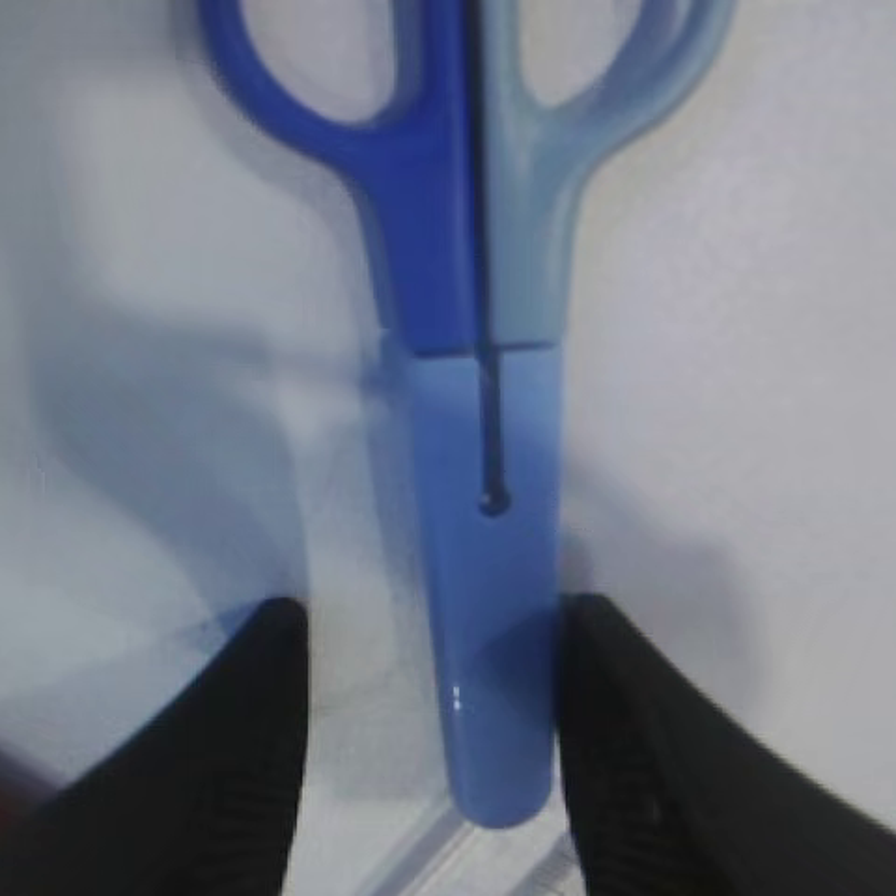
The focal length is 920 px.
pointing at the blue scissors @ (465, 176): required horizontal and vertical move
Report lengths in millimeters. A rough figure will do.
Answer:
Right: 3 millimetres, up: 62 millimetres.
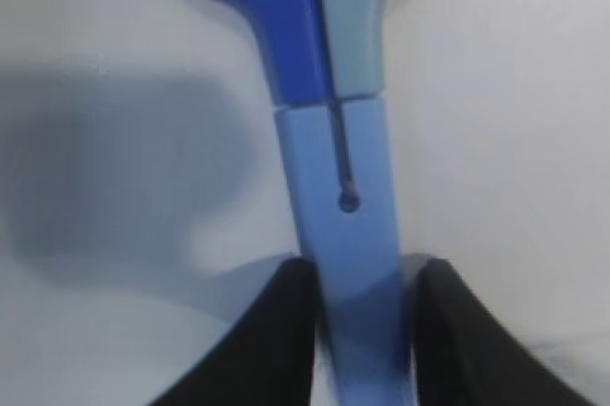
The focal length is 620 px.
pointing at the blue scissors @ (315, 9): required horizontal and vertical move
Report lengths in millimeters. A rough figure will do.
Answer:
Left: 9 millimetres, up: 56 millimetres.
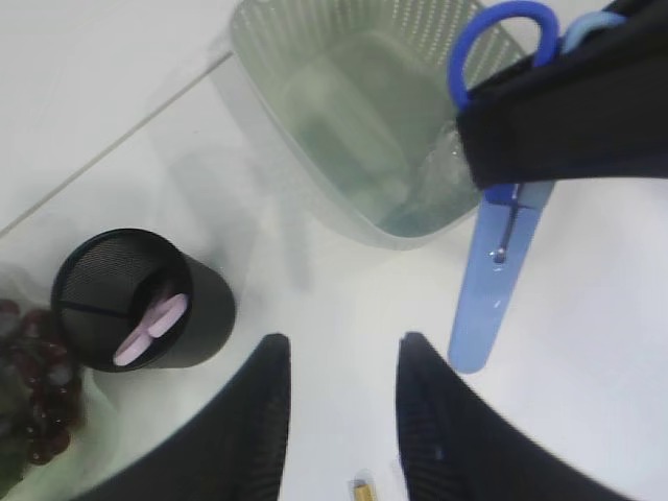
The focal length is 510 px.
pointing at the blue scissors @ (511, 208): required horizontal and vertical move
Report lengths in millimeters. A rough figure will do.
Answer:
Right: 52 millimetres, up: 24 millimetres.
